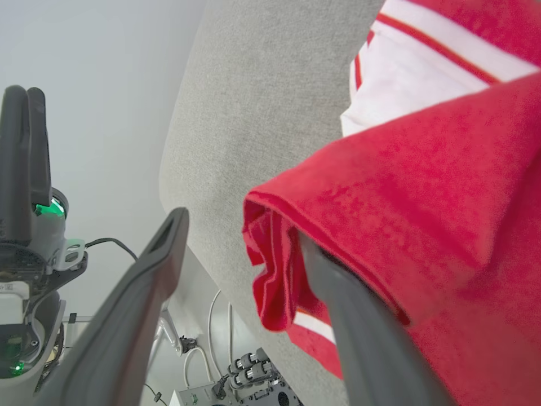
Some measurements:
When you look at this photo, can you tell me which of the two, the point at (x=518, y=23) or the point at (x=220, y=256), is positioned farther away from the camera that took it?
point at (x=220, y=256)
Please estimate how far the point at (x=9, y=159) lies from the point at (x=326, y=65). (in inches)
8.2
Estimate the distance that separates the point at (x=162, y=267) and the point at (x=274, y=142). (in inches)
6.6
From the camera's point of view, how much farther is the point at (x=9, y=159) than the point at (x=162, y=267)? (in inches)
2.4
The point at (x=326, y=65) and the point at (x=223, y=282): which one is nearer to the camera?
point at (x=326, y=65)
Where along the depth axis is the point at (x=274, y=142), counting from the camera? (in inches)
8.9
